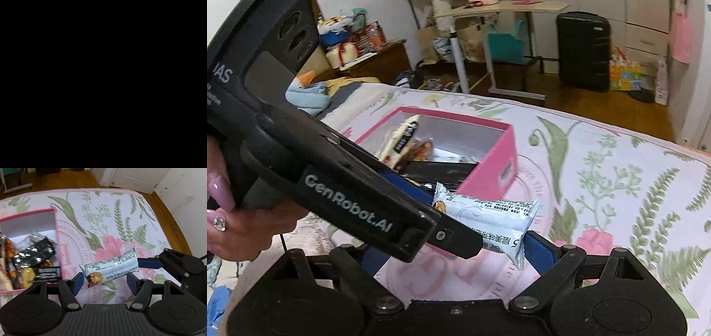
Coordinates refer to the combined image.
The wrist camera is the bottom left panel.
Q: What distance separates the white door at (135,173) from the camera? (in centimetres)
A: In this image, the depth of the white door at (135,173) is roughly 117.2 cm.
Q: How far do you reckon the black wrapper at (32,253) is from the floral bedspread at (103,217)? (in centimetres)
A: distance from the black wrapper at (32,253) to the floral bedspread at (103,217) is roughly 31.6 cm
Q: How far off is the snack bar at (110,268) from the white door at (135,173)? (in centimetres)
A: Taking depth into account, the white door at (135,173) and the snack bar at (110,268) are 155.4 cm apart.
